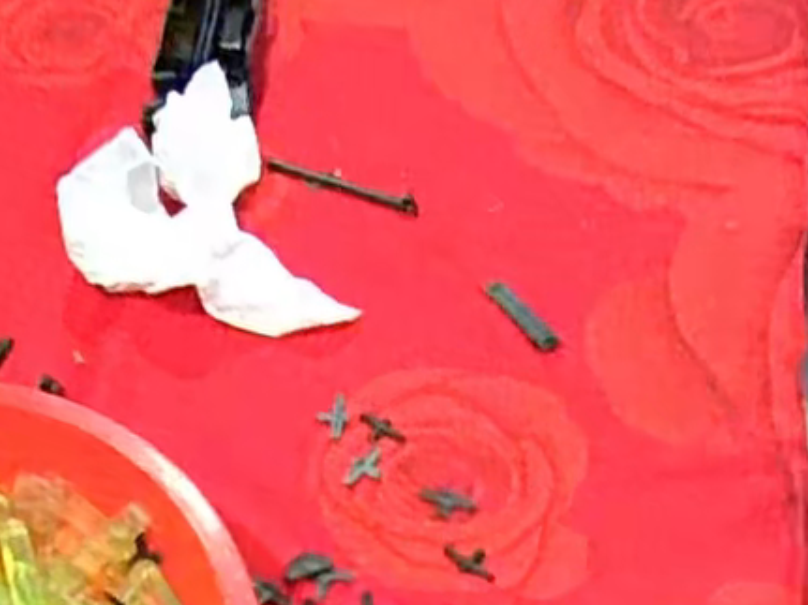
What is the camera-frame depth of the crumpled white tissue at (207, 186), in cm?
54.7
